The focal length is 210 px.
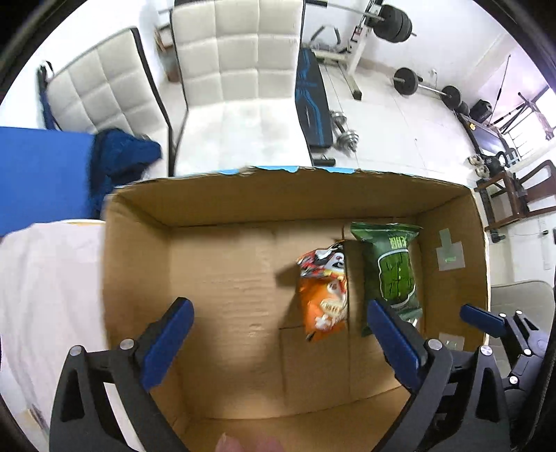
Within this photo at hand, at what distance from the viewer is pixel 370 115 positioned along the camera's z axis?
124.1 cm

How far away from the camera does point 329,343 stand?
0.228 metres

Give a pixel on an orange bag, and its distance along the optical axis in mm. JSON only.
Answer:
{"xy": [323, 296], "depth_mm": 192}

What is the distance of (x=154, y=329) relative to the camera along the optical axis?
0.248 ft

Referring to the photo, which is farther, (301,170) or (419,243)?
(419,243)

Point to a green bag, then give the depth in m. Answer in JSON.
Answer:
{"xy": [394, 267], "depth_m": 0.194}

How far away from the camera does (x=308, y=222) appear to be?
0.833 ft

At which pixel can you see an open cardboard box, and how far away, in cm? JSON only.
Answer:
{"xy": [222, 205], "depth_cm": 19.3}

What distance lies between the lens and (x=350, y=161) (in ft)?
3.642

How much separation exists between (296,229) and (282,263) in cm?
4.3

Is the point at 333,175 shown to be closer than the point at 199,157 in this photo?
Yes

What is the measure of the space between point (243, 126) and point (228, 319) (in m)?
0.627

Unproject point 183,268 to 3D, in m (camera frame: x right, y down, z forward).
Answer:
(-0.112, 0.040, 0.230)

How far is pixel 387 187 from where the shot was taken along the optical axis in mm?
173

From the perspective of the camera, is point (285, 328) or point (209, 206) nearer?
point (209, 206)

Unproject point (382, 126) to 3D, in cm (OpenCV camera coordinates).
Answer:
(71.6, -75.5, 122.6)

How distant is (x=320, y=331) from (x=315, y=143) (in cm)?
102.0

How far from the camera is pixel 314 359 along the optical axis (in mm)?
223

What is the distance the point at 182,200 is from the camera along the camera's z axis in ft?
0.557

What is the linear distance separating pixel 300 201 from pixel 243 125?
1.895 feet
